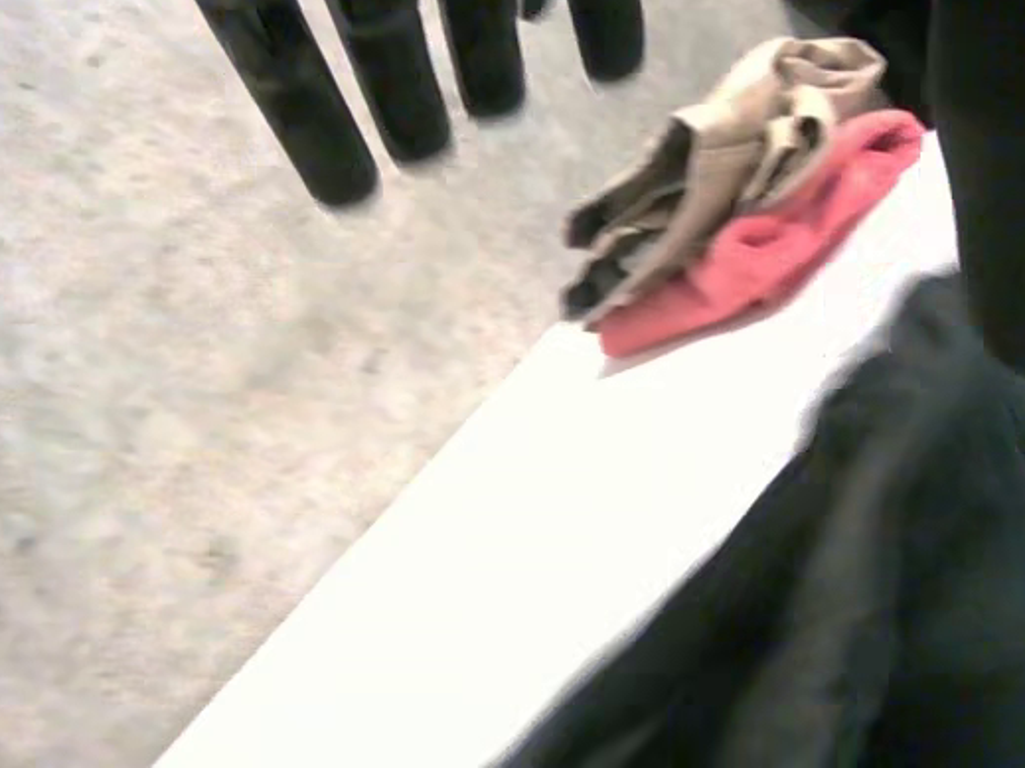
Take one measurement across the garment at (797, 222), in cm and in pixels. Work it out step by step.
Real size ≈ 25.6 cm
Edges: (639, 353), (918, 124)
Size in the image = √((918 - 639)² + (353 - 124)²) = 361 px
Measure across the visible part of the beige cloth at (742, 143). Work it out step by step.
Real size ≈ 27.2 cm
Edges: (576, 280), (865, 44)
Size in the image = √((865 - 576)² + (280 - 44)²) = 373 px
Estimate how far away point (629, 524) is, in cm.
37.4
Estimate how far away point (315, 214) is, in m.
0.726
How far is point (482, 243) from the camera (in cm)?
85.0
